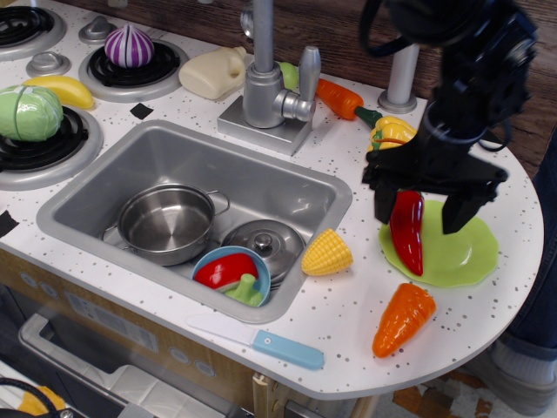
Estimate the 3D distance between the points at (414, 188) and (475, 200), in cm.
4.4
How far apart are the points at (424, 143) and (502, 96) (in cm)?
7.3
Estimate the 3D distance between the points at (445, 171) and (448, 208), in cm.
6.6
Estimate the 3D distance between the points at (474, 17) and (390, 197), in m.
0.19
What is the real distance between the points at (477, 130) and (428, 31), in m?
0.13
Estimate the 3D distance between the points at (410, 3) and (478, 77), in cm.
13.6
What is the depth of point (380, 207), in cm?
41.2
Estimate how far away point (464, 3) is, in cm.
22.5
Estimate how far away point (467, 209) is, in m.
0.40
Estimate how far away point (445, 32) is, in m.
0.23
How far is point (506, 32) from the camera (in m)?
0.27
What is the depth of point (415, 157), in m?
0.39
